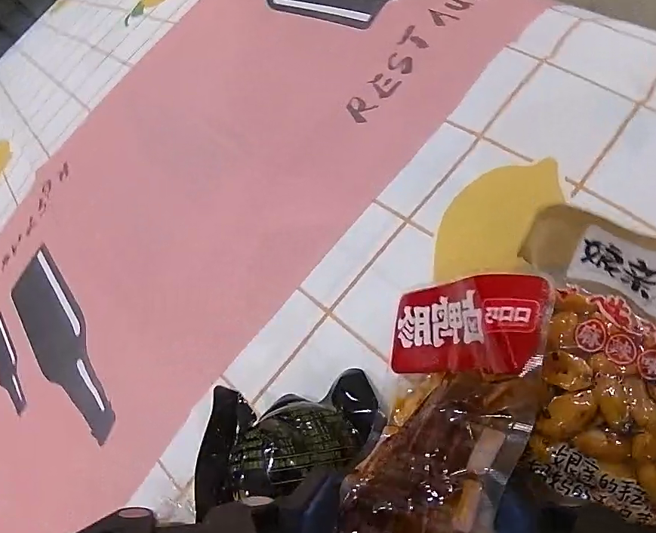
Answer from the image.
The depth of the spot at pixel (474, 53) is 24.8 cm.
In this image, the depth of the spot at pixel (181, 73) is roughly 36.9 cm.
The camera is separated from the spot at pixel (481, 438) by 13.3 cm.
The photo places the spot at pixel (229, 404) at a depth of 18.5 cm.
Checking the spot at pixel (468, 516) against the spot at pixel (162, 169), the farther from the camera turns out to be the spot at pixel (162, 169).
